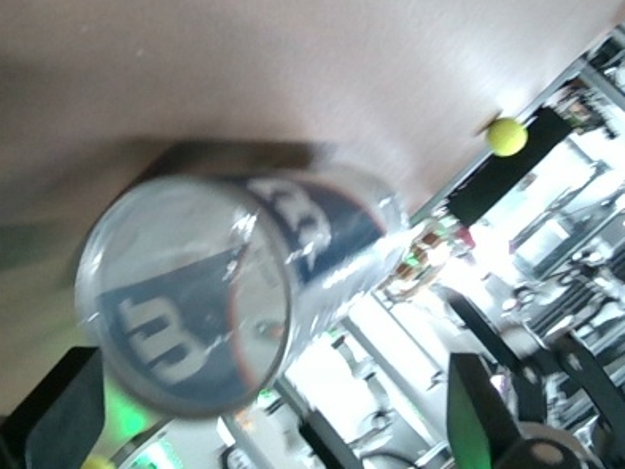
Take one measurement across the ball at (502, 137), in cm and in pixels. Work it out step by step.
Real size ~ 6.9 cm
Edges: (487, 137), (527, 137)
Size in the image = 527 - 487 = 40 px
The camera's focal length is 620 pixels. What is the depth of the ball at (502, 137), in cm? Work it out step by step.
Distance from the camera = focal length * real size / size in the image = 620 * 6.9 / 40 = 107.0 cm
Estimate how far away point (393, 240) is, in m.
0.301
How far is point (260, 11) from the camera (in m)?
0.172
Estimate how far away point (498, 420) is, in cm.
12.0
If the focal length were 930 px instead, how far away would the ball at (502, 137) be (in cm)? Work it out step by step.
Distance from the camera = focal length * real size / size in the image = 930 * 6.9 / 40 = 160.4 cm
